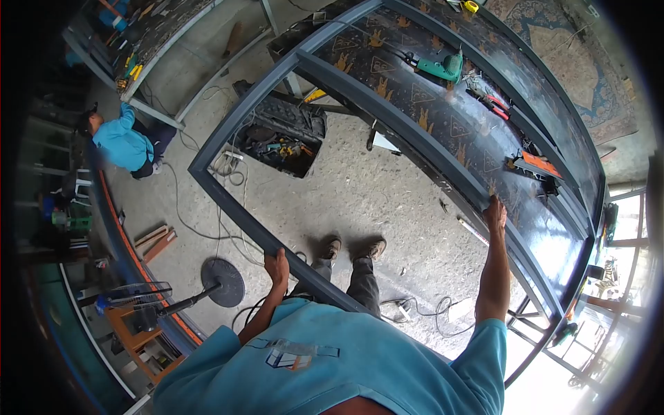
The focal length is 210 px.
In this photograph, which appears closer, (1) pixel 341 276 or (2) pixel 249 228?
(2) pixel 249 228

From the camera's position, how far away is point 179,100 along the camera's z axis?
1.315m

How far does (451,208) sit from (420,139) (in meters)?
0.944

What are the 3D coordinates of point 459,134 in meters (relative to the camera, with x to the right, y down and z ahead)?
(0.396, -0.228, 0.586)

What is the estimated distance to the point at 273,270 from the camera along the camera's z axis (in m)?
0.503

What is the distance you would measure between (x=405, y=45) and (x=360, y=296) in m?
0.948

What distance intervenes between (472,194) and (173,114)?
209.9 cm

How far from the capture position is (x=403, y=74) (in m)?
0.595

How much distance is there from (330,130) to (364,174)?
1.217ft

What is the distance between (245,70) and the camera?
1394 millimetres

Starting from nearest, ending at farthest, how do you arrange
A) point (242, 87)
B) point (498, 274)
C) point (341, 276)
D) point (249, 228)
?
point (498, 274) → point (249, 228) → point (242, 87) → point (341, 276)

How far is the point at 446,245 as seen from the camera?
1325 mm

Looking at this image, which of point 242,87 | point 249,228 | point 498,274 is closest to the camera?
point 498,274

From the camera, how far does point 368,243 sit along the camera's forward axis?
1327mm

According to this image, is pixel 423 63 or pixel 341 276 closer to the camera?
pixel 423 63

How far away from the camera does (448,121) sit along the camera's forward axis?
0.593 m

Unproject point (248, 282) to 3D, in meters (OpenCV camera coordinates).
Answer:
(-0.632, 0.544, 1.319)

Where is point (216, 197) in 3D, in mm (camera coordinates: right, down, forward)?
(-367, -20, 564)

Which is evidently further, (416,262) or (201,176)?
(416,262)

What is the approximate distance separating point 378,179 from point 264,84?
94.2cm

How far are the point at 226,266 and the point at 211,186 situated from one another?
96.3 centimetres

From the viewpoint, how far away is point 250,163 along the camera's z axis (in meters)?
1.350

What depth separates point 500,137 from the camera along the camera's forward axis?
0.585 meters
